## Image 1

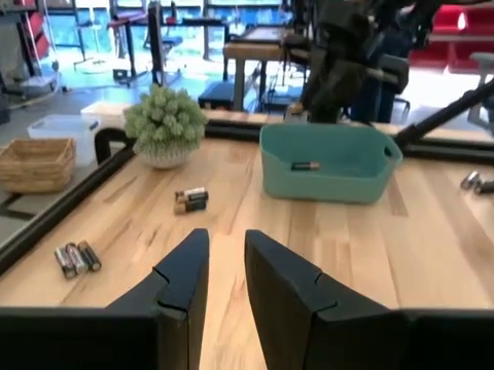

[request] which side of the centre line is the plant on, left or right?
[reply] left
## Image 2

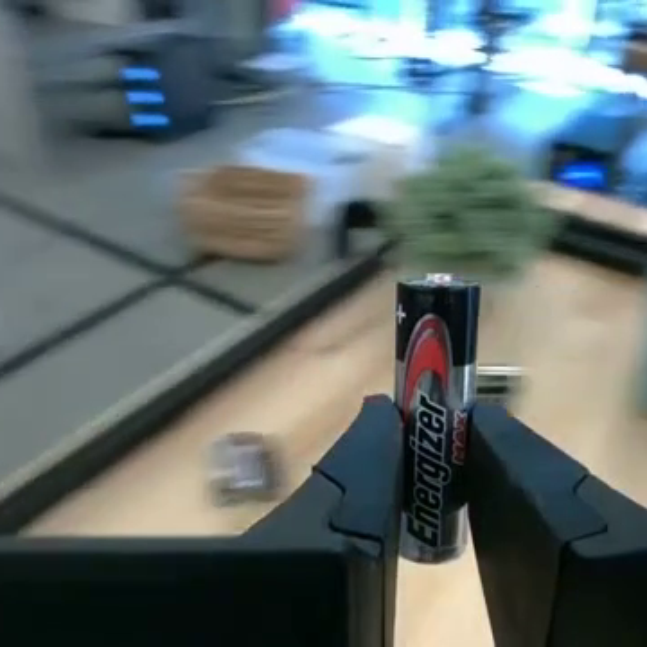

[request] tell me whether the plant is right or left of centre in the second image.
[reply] right
